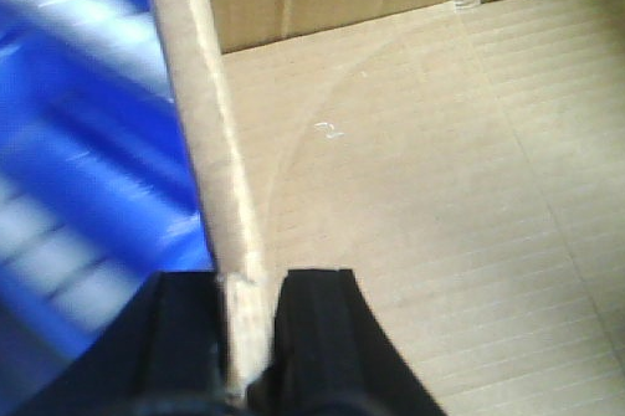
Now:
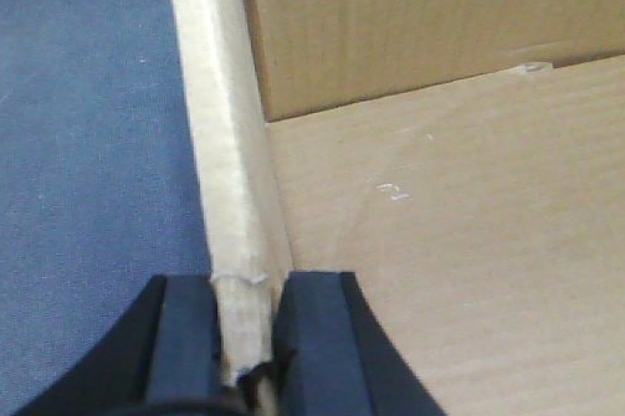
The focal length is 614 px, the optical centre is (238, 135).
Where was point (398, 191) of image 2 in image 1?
[333, 130]
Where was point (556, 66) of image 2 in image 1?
[483, 1]
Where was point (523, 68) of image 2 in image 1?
[453, 4]
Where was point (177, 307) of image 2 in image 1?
on the gripper
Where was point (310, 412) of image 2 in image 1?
on the gripper
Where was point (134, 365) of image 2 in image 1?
on the gripper
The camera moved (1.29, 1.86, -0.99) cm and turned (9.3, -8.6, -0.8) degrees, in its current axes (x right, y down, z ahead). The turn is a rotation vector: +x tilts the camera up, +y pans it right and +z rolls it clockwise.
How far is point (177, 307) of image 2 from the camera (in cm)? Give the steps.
Same point in image 1: it moves with the camera, so can't triangulate
Estimated depth ≈ 9.4 cm
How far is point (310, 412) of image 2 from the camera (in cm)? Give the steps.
Same point in image 1: it moves with the camera, so can't triangulate
Estimated depth ≈ 7.3 cm
